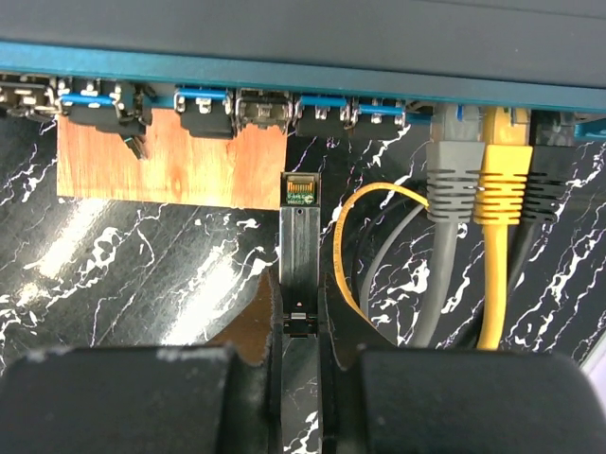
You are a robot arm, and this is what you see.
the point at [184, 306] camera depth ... 40.1 cm
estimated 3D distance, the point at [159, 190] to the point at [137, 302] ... 12.3 cm
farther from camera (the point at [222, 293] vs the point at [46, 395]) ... the point at [222, 293]
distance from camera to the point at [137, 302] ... 39.4 cm
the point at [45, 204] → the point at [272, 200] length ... 22.8 cm
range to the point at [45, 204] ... 37.0 cm
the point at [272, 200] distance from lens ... 38.9 cm
